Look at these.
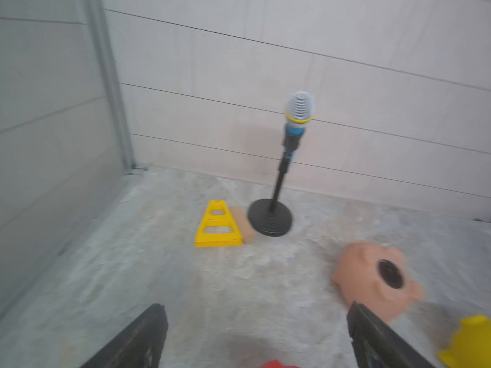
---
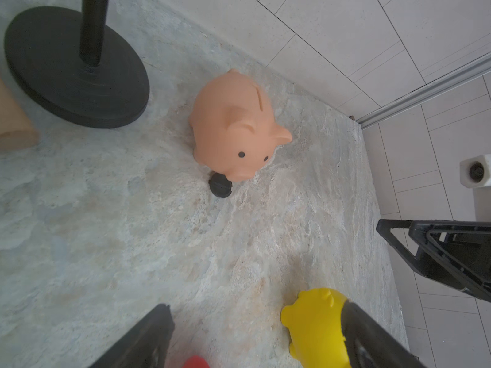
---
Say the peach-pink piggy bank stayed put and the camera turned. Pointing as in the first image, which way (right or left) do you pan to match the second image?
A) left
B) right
B)
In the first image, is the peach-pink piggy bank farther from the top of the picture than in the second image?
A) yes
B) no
A)
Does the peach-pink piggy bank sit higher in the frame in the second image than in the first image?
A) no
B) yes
B)
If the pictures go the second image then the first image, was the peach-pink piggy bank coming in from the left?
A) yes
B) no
A)
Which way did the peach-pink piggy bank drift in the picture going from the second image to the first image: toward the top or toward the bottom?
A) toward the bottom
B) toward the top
A)
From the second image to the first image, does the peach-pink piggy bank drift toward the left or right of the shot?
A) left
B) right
B)
